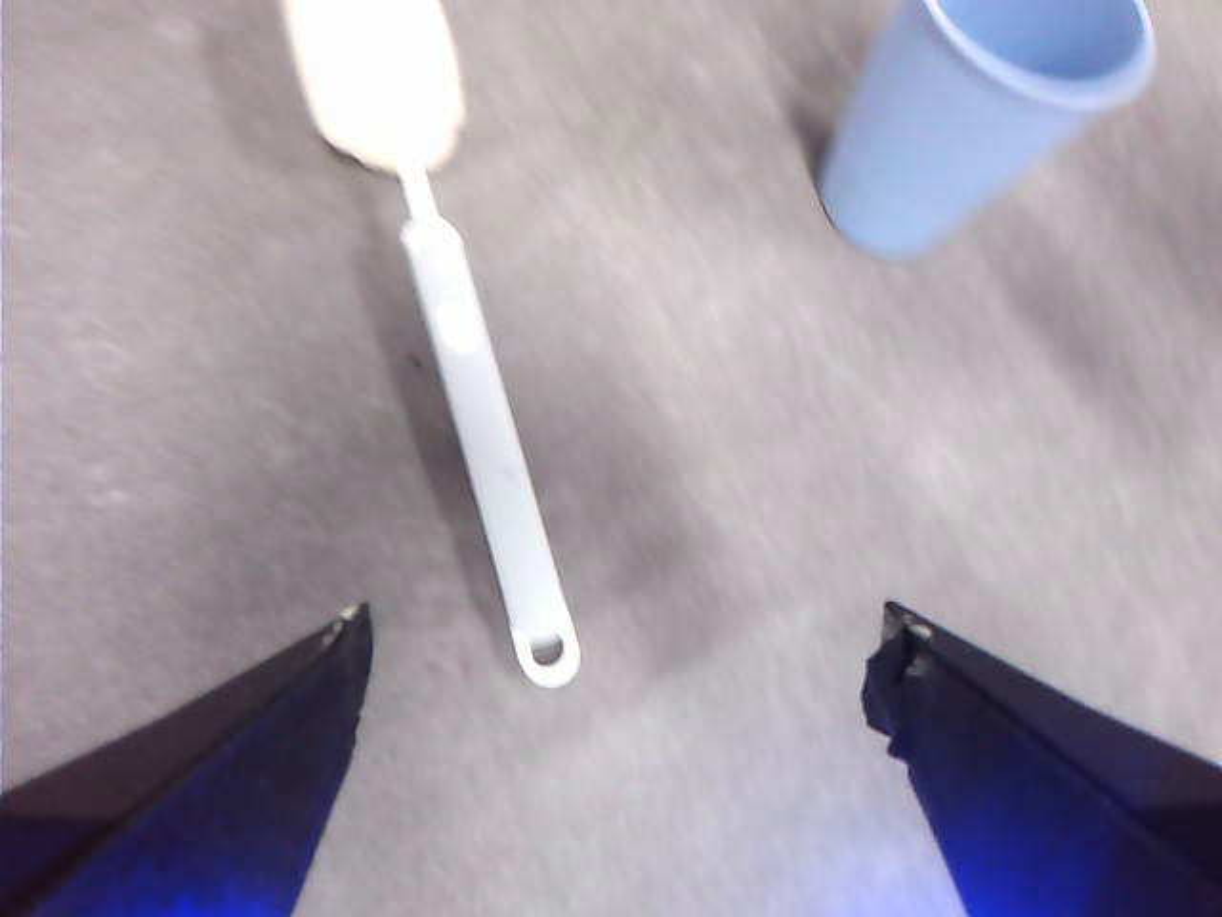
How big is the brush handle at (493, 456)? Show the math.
Physical span ~ 17.1 cm
Endpoints: (427, 215), (557, 685)
Apparent span = sqrt((557 - 427)**2 + (685 - 215)**2) = 488 px
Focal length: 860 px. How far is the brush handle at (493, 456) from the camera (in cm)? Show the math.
Distance from the camera = focal length * physical span / apparent span = 860 * 17.1 / 488 = 30.1 cm
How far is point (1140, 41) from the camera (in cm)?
28.1
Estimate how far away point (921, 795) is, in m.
0.079
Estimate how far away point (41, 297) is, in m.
0.294
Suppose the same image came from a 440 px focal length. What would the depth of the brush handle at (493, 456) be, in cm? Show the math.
Distance from the camera = focal length * physical span / apparent span = 440 * 17.1 / 488 = 15.4 cm
